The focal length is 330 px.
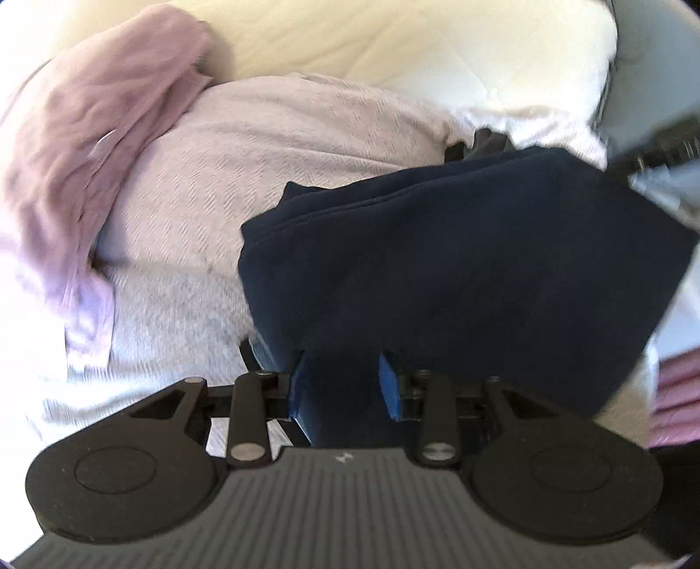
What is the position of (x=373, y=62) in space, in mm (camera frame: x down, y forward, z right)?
(-259, 311, 28)

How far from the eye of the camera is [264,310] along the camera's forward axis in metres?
0.185

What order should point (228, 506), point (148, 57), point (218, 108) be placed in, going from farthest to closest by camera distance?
point (218, 108) > point (148, 57) > point (228, 506)

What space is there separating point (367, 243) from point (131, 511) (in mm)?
169

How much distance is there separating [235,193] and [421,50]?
0.880 feet

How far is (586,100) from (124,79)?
1.863 ft

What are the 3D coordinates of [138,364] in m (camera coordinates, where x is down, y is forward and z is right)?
(0.085, 0.289, -0.228)

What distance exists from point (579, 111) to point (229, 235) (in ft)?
1.534

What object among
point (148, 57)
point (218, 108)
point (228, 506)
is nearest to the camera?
point (228, 506)

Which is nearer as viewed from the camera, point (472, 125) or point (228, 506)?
point (228, 506)

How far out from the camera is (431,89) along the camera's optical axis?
321 mm

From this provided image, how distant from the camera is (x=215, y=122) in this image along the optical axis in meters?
0.320

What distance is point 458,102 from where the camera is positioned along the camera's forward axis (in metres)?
0.325

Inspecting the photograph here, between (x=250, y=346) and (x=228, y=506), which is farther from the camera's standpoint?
(x=250, y=346)

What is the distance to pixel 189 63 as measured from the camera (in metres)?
0.274

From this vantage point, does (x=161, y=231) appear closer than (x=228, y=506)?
No

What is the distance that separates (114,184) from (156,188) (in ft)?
0.179

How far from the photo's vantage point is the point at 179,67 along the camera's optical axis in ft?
0.876

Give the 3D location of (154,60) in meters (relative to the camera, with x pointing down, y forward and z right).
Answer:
(-0.250, 0.242, -0.216)

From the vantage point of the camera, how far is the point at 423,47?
294 millimetres

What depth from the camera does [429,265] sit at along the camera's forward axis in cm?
18.2

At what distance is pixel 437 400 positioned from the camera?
0.277 feet

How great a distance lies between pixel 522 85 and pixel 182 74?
1.327ft
